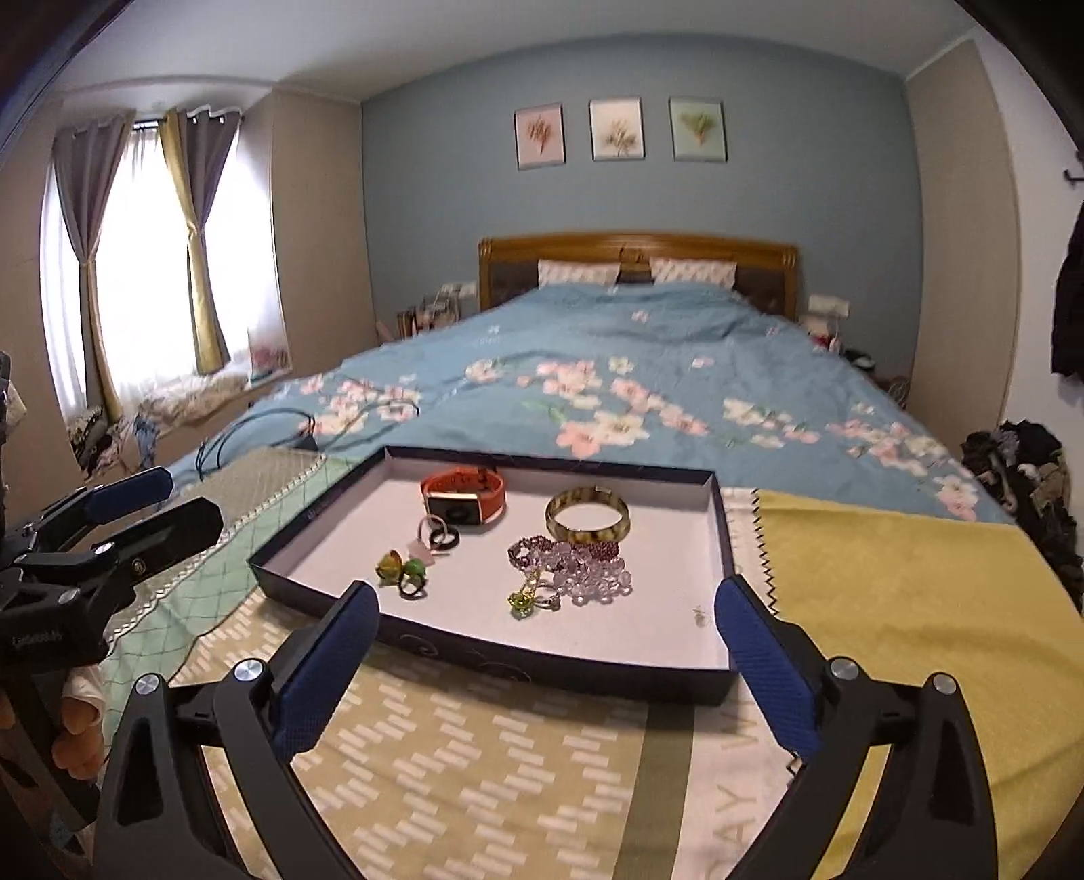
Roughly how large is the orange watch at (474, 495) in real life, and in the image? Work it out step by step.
True size ≈ 6.2 cm
Edges: (423, 497), (505, 495)
Size in the image = √((505 - 423)² + (497 - 495)²) = 82 px
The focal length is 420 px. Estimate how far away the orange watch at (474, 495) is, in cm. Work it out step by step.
Distance from the camera = focal length × true size / size in the image = 420 × 6.2 / 82 = 31.8 cm
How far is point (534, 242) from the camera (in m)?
2.108
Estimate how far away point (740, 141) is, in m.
1.514
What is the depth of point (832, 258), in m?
1.640
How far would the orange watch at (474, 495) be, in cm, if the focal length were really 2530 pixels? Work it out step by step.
Distance from the camera = focal length × true size / size in the image = 2530 × 6.2 / 82 = 191.3 cm
